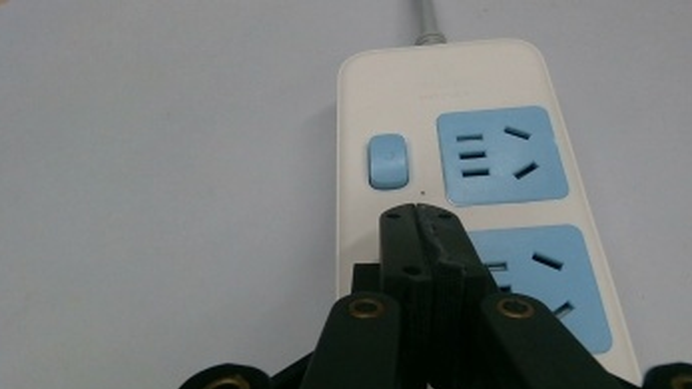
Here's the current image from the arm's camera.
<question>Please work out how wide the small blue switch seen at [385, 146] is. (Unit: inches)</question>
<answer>Close to 0.4 in.</answer>
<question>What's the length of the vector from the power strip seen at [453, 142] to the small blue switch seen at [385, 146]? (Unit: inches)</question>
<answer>Close to 0.8 in.</answer>
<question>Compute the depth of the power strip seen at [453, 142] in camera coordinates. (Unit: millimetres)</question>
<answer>Roughly 130 mm from the viewpoint.</answer>
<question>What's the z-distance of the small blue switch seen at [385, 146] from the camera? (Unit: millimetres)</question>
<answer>That's 129 mm.</answer>
